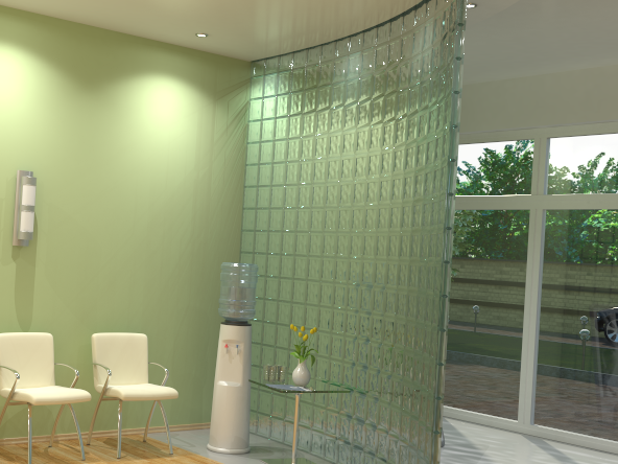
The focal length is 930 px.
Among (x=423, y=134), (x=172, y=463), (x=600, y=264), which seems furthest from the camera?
(x=600, y=264)

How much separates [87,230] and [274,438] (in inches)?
93.8

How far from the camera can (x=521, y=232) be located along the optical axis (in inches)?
372

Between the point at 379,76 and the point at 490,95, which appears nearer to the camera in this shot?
the point at 379,76

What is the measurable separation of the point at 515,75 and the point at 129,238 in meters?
4.21

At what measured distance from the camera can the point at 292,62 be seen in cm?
805

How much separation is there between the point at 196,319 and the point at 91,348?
107cm

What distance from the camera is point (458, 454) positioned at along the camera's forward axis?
798 cm

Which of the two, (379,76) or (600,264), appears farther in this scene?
(600,264)

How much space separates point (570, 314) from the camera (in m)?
9.00

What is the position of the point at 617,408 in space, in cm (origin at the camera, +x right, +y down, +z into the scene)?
(276, 159, 858)

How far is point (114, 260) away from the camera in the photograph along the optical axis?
757 centimetres

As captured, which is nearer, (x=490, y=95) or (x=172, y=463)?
(x=172, y=463)

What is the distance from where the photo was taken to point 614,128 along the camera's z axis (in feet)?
28.8

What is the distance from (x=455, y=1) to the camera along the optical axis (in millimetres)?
5635

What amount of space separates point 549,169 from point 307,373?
3665mm

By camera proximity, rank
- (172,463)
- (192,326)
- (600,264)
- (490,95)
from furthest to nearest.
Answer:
(490,95) > (600,264) > (192,326) > (172,463)

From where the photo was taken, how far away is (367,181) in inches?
277

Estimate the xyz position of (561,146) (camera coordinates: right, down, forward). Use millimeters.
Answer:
(2415, -817, 9192)

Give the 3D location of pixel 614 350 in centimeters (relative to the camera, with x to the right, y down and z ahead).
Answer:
(275, 108, 865)

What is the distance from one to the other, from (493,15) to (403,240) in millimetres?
1709

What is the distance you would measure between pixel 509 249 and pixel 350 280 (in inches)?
115

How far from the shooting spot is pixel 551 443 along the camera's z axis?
8.82 metres
